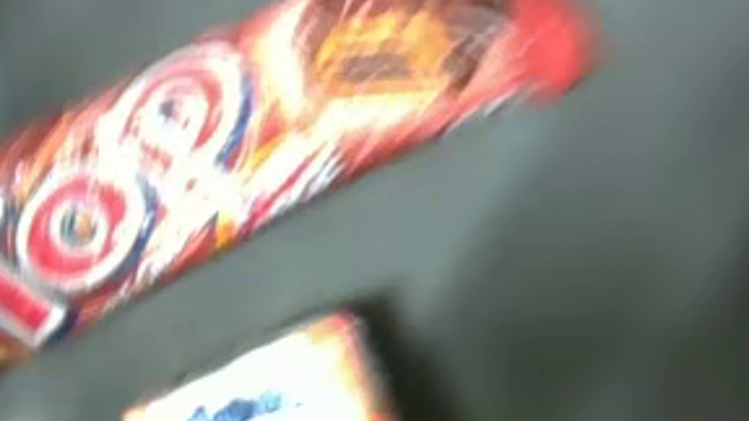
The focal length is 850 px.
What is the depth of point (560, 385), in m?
0.204
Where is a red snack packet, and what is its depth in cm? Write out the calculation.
Pixel: (22, 240)
Opposite edges: (188, 47), (277, 215)
Size in the image = sqrt((277 - 188)^2 + (215 - 47)^2) = 190 px
Actual size: about 4.1 cm
Distance = focal length * actual size / size in the image = 850 * 4.1 / 190 = 18.3 cm
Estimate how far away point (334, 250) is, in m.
0.203
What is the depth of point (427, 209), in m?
0.202
